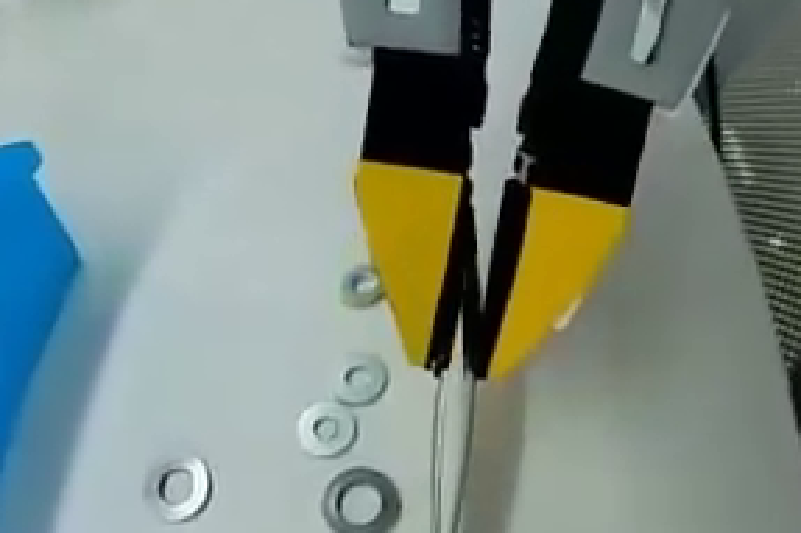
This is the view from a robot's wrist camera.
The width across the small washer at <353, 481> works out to 2 cm.
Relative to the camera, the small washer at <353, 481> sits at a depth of 14 cm.
